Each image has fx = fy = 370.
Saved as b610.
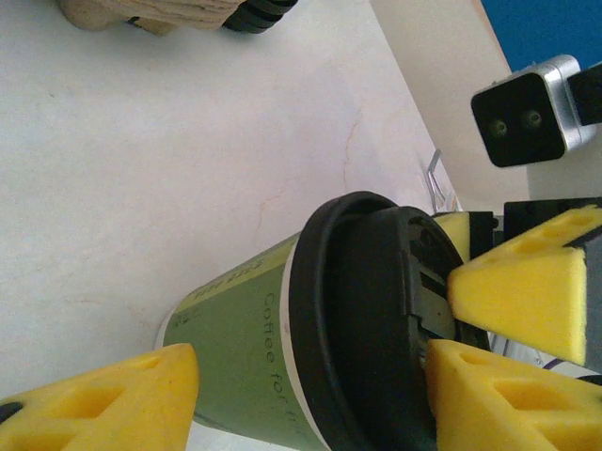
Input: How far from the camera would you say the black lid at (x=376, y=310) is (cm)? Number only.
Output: 9.1
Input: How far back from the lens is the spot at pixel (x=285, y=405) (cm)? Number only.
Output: 9.8
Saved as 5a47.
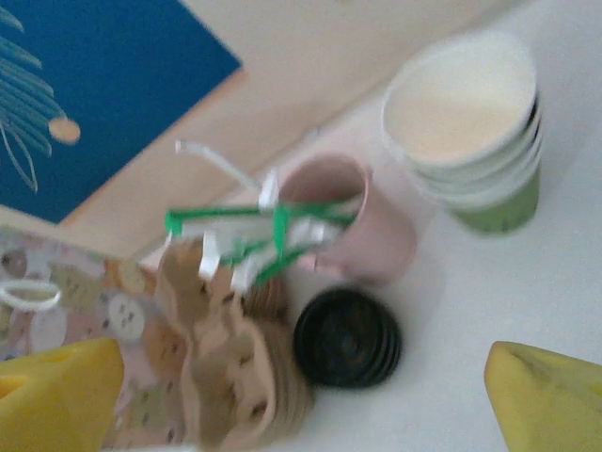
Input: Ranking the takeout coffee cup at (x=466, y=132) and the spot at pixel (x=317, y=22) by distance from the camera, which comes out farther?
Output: spot at pixel (x=317, y=22)
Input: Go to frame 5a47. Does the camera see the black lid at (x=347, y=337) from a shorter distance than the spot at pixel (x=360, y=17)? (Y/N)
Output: Y
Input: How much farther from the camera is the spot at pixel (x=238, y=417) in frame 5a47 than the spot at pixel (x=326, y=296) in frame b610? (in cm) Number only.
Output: 25.4
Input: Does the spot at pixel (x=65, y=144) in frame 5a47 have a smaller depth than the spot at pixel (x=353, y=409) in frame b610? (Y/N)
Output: N
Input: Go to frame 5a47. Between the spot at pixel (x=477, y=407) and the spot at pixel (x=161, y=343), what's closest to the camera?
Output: spot at pixel (x=477, y=407)
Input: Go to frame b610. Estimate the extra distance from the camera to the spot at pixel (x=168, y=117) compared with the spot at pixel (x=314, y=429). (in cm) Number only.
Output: 12.1
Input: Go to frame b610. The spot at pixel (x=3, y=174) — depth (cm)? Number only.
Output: 14.5
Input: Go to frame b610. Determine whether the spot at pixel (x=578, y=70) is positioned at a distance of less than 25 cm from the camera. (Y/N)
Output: Y
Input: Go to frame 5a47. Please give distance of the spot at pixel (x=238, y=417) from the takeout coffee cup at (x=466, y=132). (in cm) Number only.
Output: 31.9
